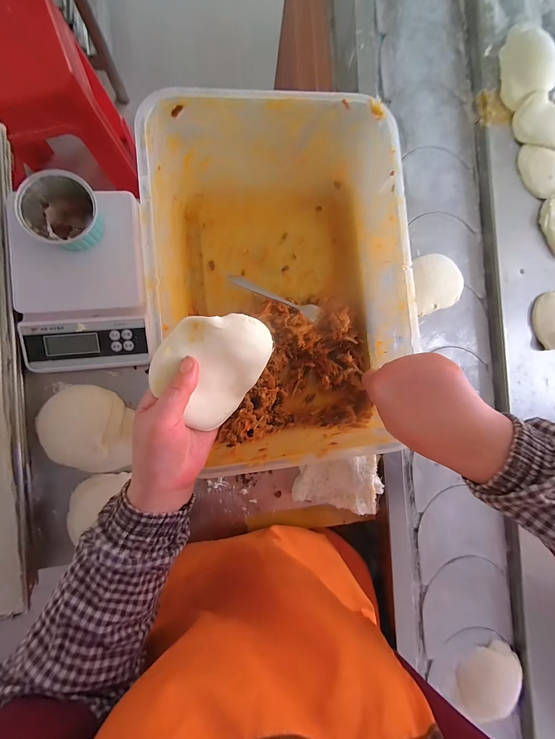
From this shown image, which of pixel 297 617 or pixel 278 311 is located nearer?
pixel 297 617

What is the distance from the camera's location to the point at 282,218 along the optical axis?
0.41 meters

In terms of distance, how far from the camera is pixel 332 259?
16.29 inches

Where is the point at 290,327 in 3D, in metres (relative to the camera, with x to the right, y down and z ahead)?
(0.017, -0.055, 0.357)

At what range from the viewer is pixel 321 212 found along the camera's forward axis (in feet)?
1.36

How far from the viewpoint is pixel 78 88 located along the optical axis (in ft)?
2.15

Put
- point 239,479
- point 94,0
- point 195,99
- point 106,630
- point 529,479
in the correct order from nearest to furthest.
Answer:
point 529,479
point 106,630
point 195,99
point 239,479
point 94,0

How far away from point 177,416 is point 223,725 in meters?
0.18

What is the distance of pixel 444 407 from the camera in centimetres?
21.1

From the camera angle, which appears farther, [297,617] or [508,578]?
[508,578]

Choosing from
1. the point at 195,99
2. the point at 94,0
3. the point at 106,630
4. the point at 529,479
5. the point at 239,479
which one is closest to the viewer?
the point at 529,479

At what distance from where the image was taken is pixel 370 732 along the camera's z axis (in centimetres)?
15.9

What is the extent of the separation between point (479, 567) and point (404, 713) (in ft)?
1.10

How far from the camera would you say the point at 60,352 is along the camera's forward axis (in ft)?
1.14

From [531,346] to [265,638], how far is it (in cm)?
48.5

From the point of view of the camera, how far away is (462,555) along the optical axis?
0.40m

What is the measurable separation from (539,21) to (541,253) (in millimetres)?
368

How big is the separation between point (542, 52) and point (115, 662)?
0.88 meters

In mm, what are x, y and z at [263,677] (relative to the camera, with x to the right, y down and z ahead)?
(-9, 203, 181)

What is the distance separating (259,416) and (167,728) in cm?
24.5

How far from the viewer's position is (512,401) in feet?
1.29

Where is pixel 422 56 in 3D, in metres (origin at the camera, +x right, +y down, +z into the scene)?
(0.220, -0.475, 0.416)

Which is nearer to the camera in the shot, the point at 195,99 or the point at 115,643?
the point at 115,643
